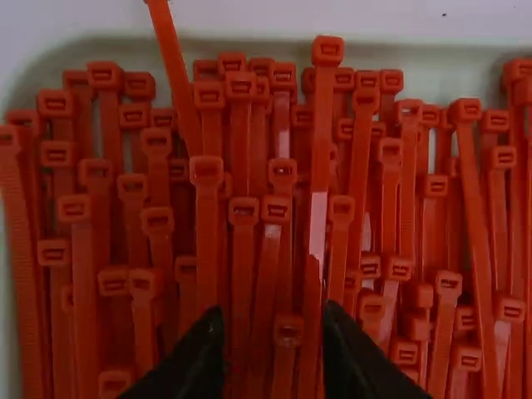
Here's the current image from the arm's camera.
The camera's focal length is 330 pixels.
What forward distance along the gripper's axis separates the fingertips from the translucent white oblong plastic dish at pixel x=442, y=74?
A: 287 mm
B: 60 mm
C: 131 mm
B

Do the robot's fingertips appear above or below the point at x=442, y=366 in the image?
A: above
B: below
A

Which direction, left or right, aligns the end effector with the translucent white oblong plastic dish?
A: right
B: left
A

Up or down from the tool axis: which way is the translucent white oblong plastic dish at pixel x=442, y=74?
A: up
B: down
A

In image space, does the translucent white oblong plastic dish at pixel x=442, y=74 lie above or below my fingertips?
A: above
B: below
A

